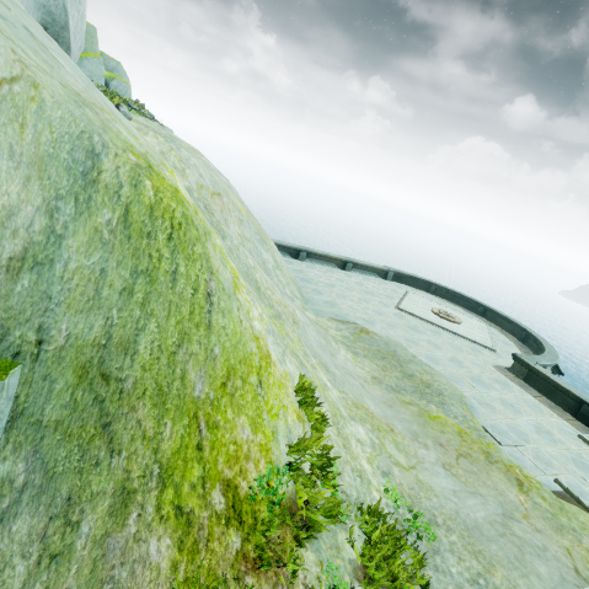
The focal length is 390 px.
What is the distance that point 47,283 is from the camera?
3.64m

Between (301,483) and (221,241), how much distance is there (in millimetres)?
4441

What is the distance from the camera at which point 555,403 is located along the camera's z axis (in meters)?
17.0

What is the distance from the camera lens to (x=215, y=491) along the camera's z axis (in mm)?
4598

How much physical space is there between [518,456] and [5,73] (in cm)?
1408

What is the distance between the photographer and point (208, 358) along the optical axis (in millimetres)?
4789

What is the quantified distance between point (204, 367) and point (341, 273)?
2213 centimetres

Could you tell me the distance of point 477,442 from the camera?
429 inches

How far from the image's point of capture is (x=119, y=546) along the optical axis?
150 inches

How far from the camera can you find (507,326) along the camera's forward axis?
1046 inches

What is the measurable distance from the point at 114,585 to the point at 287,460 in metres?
2.55

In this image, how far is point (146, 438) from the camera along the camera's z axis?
409 cm

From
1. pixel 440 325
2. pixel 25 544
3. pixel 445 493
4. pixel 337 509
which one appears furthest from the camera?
pixel 440 325

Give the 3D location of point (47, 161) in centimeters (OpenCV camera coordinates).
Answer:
(-224, -122, 355)

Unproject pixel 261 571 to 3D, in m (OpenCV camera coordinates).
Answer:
(-0.37, 3.14, 4.77)

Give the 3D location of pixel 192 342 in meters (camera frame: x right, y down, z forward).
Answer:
(-1.17, 0.54, 4.64)

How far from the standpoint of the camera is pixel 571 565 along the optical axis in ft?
25.5

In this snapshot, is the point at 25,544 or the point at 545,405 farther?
the point at 545,405

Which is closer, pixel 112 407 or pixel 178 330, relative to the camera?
pixel 112 407

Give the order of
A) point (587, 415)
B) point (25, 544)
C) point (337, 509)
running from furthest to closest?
1. point (587, 415)
2. point (337, 509)
3. point (25, 544)

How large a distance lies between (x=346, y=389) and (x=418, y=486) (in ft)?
8.63

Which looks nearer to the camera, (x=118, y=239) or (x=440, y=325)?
(x=118, y=239)

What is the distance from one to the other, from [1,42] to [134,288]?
8.02 feet
